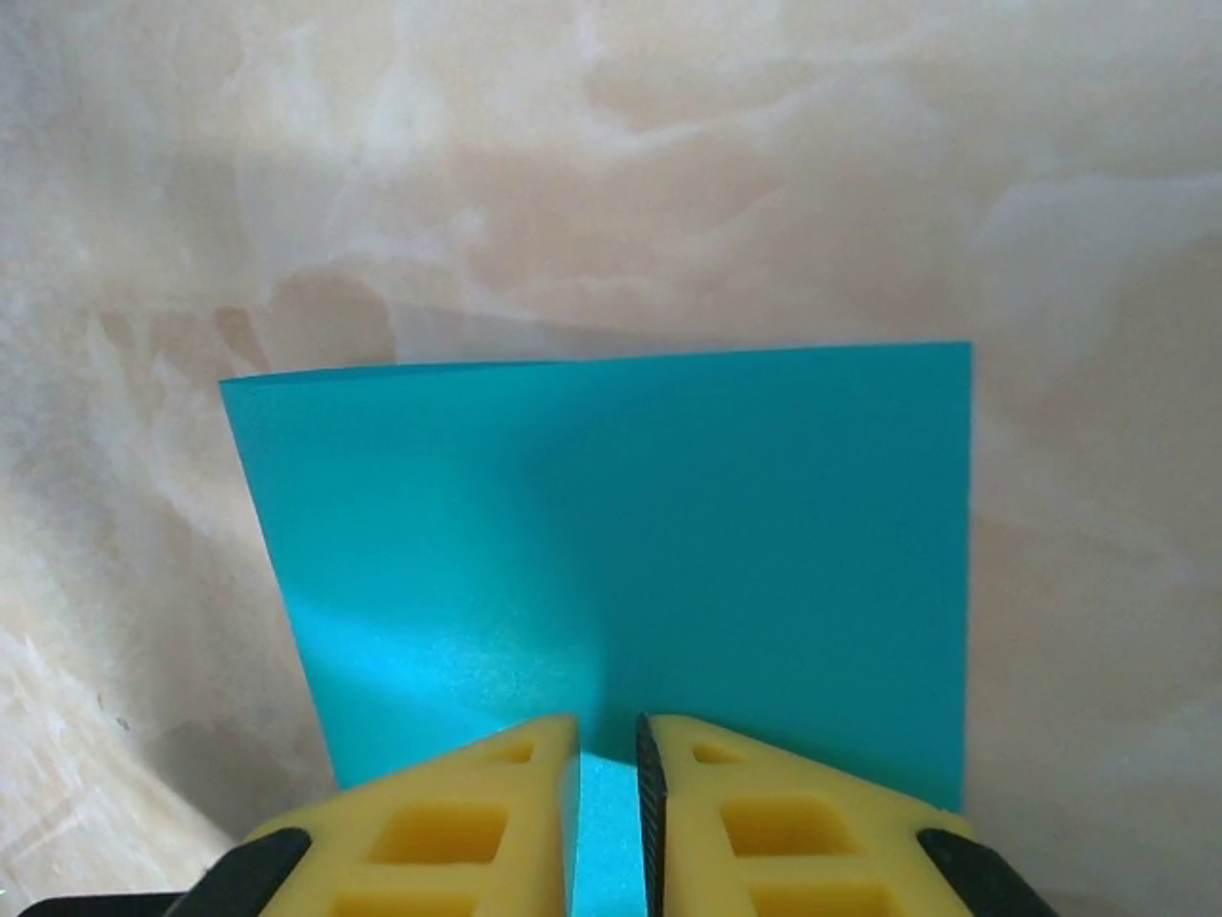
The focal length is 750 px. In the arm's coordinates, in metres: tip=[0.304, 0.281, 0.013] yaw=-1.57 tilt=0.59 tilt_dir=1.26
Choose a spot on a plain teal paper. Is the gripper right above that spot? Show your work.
Plain teal paper: pixel (715, 535)
Spot straight below the gripper: (619, 747)
Error right in the image ≈ 0.012 m
Error up in the image ≈ 0.031 m
Image right, in the arm's axes = (cos(yaw), sin(yaw)) = (cos(-1.57), sin(-1.57)) = (0.001, -1.000)
Image up, in the arm's axes = (-sin(yaw), cos(yaw)) = (1.000, 0.001)
Move = error right × image right + error up × image up = 0.012 × (0.001, -1.000) + 0.031 × (1.000, 0.001) = (0.031, -0.012) m
New position = tip + move = (0.304, 0.281) + (0.031, -0.012) = (0.335, 0.269) m
Length of the move = √(0.031² + (-0.012)²) = 0.033 m
Lined up (within 0.02 m)? 0.033 ≥ 0.02, so no
